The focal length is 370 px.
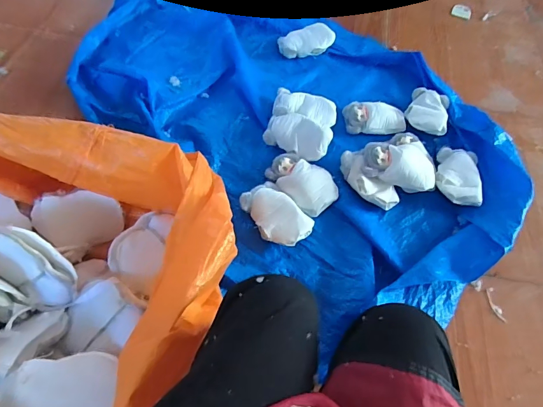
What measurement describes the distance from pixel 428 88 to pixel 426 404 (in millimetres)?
1008

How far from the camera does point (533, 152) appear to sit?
106.4cm

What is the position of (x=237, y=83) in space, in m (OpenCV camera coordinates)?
(-0.105, -0.372, 1.149)

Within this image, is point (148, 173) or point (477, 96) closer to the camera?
point (148, 173)

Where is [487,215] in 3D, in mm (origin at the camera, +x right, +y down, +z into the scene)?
(530, 30, 889)

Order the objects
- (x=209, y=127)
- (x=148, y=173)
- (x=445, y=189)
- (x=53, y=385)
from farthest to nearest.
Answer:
1. (x=209, y=127)
2. (x=445, y=189)
3. (x=148, y=173)
4. (x=53, y=385)

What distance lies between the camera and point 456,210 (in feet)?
3.146

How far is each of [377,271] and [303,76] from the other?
669 millimetres

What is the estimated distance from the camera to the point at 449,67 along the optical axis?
1266 millimetres

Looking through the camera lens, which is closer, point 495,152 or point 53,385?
point 53,385

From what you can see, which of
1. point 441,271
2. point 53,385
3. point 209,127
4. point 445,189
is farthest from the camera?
point 209,127

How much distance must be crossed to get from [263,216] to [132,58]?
0.750 meters

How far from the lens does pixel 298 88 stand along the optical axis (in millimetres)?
1164

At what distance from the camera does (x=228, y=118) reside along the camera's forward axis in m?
1.084

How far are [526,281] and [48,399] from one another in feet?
3.339

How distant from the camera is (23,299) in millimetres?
664

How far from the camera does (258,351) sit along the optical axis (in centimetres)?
43.8

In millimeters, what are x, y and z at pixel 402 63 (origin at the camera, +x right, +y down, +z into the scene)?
(431, -461, 1198)

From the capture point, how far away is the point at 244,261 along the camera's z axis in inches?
34.05

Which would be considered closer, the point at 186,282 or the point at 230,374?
the point at 230,374

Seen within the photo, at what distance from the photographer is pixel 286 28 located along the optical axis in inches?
50.39

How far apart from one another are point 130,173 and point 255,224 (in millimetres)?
321

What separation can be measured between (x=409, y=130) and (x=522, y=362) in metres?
0.653
